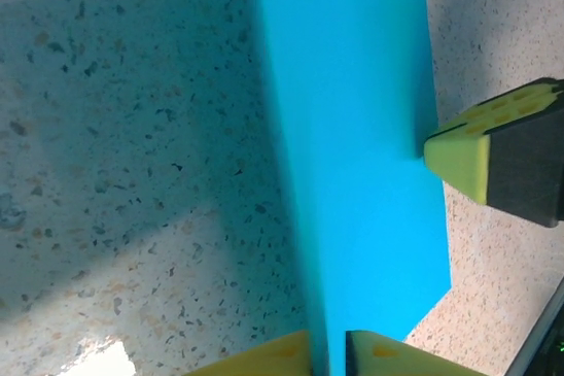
Along the gripper's pointing direction, how far is the fingertip plane from the sheet at x=350, y=162?
=> The sheet at x=350, y=162 is 91 mm ahead.
how much left or right till im lined up with the sheet at x=350, y=162
=> That's 6 mm right.
Does the hand have to go higher or lower in its camera image to point at the sheet at x=350, y=162?
=> It's up.
